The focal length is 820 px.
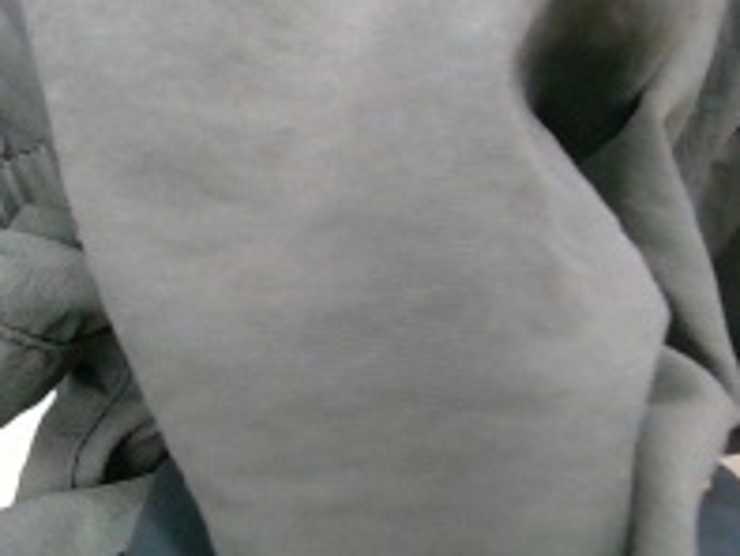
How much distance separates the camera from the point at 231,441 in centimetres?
6.3

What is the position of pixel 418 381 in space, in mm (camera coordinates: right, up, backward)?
(4, -8, -61)

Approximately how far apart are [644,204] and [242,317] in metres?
0.045

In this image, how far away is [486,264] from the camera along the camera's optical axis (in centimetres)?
6.2

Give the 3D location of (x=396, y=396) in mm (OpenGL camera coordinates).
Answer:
(2, -9, -61)

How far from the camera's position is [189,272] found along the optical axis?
2.52 inches

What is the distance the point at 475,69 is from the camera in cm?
6.4

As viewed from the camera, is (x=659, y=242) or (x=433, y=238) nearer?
(x=433, y=238)

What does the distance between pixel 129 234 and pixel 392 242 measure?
21 mm

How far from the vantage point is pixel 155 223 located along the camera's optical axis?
0.065 meters

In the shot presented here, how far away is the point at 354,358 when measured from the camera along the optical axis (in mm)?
61

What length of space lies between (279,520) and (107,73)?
39 millimetres

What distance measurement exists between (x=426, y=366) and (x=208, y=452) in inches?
0.73

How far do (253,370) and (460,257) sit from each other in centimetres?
1.8

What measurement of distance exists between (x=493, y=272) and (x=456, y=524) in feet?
0.062

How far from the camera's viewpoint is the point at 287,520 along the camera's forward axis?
0.061m

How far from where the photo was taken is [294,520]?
6.1cm

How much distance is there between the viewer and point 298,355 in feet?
0.202

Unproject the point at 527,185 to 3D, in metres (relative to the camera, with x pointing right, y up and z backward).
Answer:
(0.012, 0.007, -0.064)

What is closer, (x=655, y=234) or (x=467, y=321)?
(x=467, y=321)

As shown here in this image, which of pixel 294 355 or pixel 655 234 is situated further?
pixel 655 234
